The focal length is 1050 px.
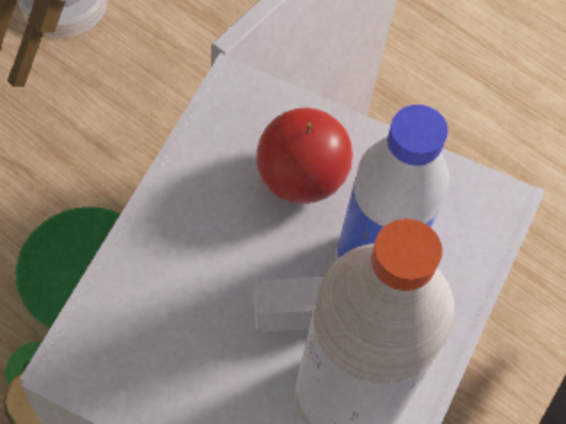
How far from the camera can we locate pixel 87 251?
49.26 inches

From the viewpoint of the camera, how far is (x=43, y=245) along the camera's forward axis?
1.227 m

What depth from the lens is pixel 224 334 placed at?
26.89 inches

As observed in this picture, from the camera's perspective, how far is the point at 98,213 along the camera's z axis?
123.6 centimetres

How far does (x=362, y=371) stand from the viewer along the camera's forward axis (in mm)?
529

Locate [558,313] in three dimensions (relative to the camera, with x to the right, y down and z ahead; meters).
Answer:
(0.320, 0.119, 1.259)

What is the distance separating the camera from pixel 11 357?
1169 millimetres

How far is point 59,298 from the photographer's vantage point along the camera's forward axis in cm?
122.1

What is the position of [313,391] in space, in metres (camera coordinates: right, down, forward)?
(0.017, 0.103, 0.601)

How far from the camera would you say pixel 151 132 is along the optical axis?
133.9 centimetres

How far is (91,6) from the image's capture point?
138.1 cm
